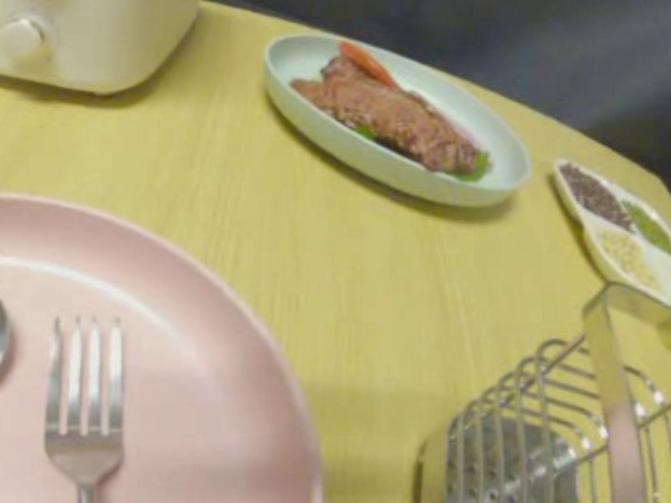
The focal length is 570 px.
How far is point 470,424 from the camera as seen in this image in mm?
190

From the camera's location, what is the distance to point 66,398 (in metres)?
0.160

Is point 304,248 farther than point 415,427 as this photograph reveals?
Yes

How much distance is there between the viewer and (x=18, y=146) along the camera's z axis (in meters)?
0.260

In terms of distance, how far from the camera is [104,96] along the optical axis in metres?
0.323

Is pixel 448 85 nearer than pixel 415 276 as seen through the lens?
No

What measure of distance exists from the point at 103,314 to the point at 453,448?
140 mm

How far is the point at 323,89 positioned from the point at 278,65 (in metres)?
0.057

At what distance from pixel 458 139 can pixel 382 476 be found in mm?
214

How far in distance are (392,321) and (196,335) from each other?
0.106m

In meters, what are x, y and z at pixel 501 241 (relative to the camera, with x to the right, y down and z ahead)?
(0.111, -0.009, 0.361)

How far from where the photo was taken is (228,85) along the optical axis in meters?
0.385

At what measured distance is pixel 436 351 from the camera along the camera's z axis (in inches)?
10.44

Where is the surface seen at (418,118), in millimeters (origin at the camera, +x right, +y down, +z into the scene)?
(56, -90, 337)

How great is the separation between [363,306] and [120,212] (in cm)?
12.4

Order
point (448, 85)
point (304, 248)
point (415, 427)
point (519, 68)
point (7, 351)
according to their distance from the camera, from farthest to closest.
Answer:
point (519, 68), point (448, 85), point (304, 248), point (415, 427), point (7, 351)

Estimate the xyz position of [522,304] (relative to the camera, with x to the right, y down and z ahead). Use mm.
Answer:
(113, 31, 322)

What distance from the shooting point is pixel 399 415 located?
22.8 cm

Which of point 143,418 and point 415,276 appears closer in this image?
point 143,418

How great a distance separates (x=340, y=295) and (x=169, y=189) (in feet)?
0.341

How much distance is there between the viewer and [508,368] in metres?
0.278

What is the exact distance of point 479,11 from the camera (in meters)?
0.631

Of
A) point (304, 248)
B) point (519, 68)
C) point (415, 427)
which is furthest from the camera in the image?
point (519, 68)
